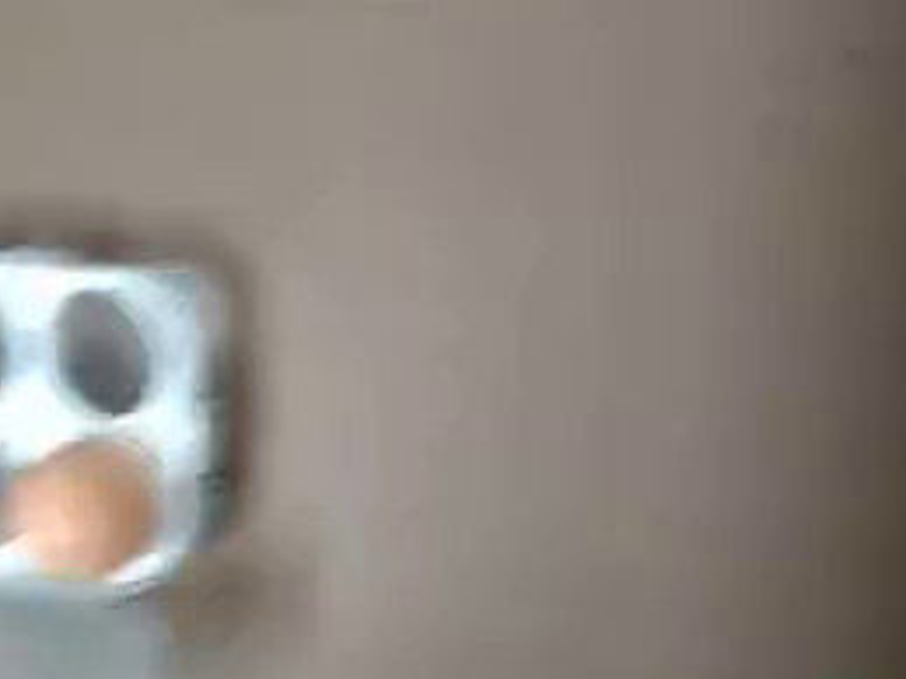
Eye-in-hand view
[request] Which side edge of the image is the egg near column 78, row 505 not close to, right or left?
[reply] right
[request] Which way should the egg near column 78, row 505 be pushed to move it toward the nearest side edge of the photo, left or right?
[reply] left
